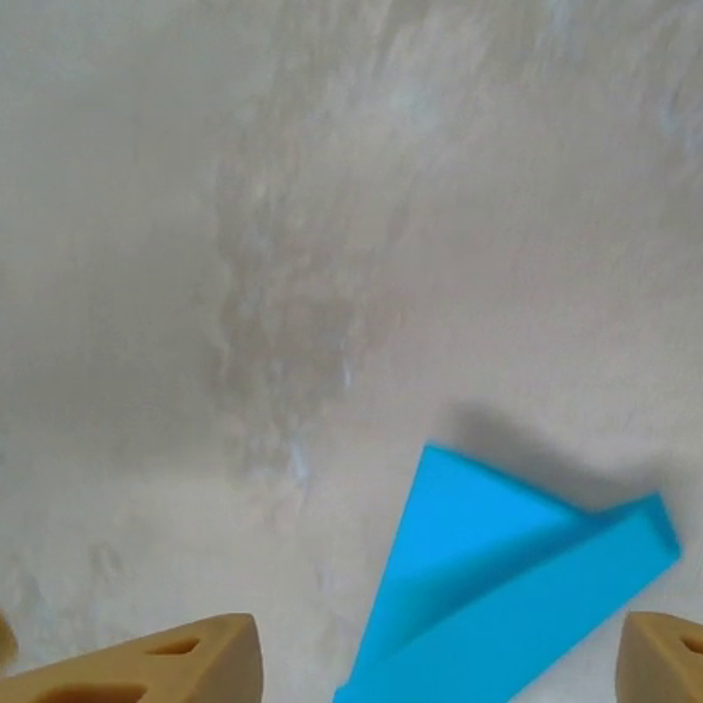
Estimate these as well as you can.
Operator: Could you tell me how far to the left or right the blue paper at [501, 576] is from the fingers in millimeters? Answer in JSON. Use signs: + is left.
Robot: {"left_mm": -18}
Operator: What is the remaining forward travel for the fingers to reach the blue paper in millimeters? Answer in JSON.
Robot: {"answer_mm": 85}
